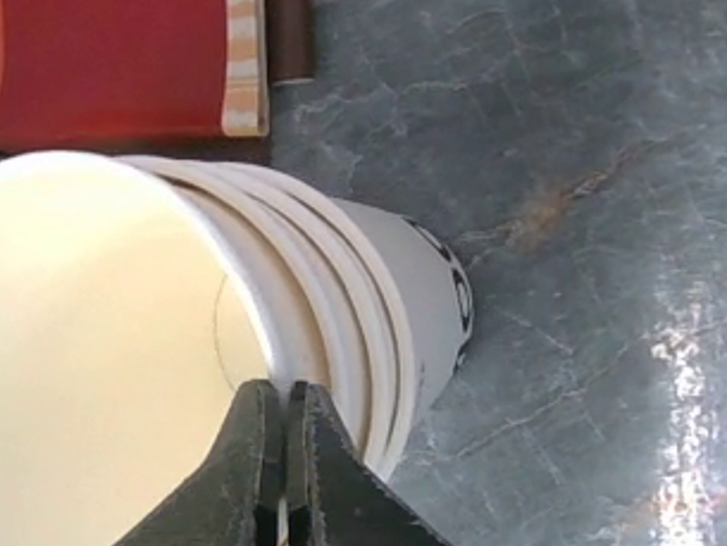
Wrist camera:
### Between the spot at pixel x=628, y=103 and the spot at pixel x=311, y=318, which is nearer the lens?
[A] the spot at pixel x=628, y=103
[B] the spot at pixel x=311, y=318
B

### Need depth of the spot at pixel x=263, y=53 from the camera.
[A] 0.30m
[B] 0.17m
A

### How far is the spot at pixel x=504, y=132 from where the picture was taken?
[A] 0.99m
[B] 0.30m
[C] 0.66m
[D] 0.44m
B

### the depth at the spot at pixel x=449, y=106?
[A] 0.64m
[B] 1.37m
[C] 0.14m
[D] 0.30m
D

